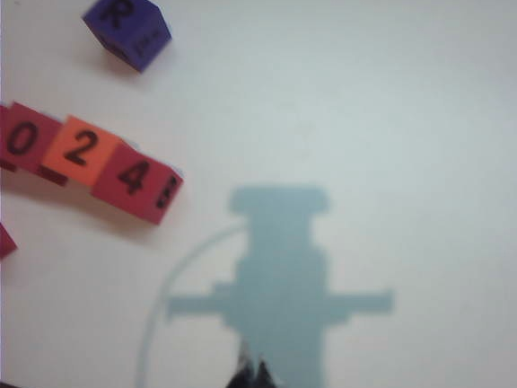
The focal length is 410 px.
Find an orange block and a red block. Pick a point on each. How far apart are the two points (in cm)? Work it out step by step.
Orange block: pixel (81, 150), depth ≈ 35.3 cm
Red block: pixel (138, 184), depth ≈ 35.0 cm
Offset in the image plane ≈ 5.8 cm
Depth offset = 35.3 − 35.0 = 0.3 cm
Distance = √(offset in the image plane² + depth offset²) = √(5.8² + 0.3²) = 5.8 cm
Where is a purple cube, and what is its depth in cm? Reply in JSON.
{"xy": [130, 27], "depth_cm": 37.3}
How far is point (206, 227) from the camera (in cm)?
39.6
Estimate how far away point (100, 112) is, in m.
0.41
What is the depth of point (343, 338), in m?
0.38
